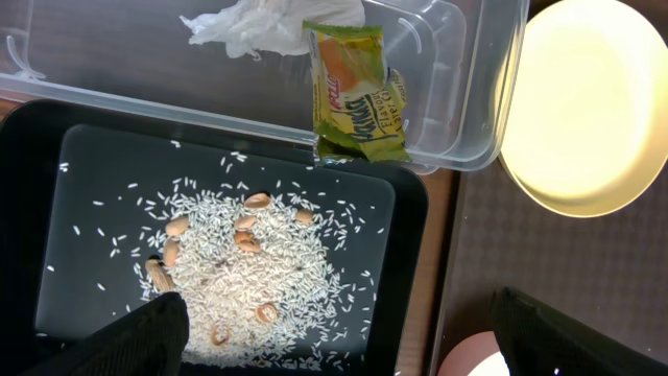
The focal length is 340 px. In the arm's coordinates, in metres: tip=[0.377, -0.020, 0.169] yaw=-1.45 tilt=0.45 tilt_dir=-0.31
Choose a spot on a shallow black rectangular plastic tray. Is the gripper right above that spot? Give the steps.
Shallow black rectangular plastic tray: at (36, 126)
Where the gripper would land: (290, 220)
Error right in the image: about -0.159 m
Error up in the image: about 0.066 m
Image right, in the arm's axes = (cos(yaw), sin(yaw)) = (cos(-1.45), sin(-1.45)) = (0.121, -0.993)
Image up, in the arm's axes = (-sin(yaw), cos(yaw)) = (0.993, 0.121)
Move = error right * image right + error up * image up = -0.159 * (0.121, -0.993) + 0.066 * (0.993, 0.121) = (0.046, 0.166) m
New position = tip + move = (0.377, -0.020) + (0.046, 0.166) = (0.423, 0.146) m
Length of the move = sqrt(0.046^2 + 0.166^2) = 0.172 m
Lined up (within 0.02 m)? 0.172 >= 0.02, so no
